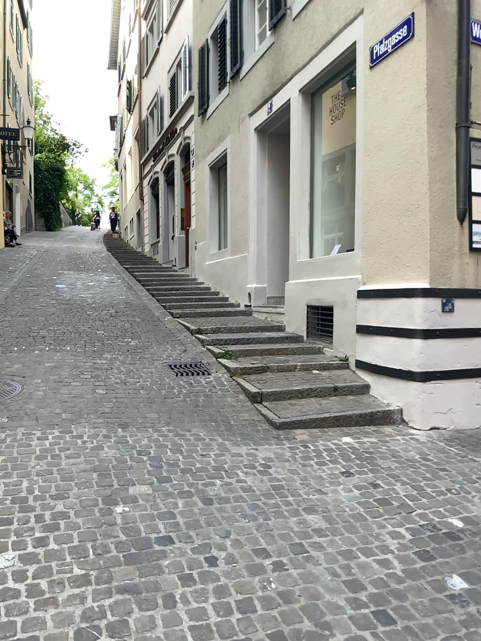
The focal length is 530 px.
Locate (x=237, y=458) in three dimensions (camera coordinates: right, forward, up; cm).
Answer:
(-1, 354, -96)

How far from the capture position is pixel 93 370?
16.4 feet

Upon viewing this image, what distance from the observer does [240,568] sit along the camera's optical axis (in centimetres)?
234

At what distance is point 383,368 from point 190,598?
307 cm

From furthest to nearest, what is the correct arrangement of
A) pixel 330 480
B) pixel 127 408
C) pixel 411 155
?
pixel 411 155 → pixel 127 408 → pixel 330 480

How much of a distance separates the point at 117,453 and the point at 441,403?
9.01ft

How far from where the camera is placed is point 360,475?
3428 millimetres

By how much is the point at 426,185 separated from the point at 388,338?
1.37m

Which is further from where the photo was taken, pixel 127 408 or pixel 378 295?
pixel 378 295

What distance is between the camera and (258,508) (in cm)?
288

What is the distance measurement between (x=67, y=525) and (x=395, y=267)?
11.6 feet

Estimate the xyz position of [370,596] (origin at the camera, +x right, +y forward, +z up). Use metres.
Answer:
(0.55, 2.22, -1.18)

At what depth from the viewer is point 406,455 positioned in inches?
150

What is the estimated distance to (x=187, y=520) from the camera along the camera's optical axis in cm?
267

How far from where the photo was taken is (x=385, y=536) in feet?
8.86

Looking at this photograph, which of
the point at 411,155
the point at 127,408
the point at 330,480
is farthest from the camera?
the point at 411,155

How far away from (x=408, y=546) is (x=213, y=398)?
2.43 m

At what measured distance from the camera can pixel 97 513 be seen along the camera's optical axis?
8.69 ft

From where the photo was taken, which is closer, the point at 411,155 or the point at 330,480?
the point at 330,480

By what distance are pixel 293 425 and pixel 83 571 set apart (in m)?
2.34

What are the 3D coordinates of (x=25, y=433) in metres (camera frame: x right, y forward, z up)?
(-1.41, 3.50, -0.79)

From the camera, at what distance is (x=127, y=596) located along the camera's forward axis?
2102mm
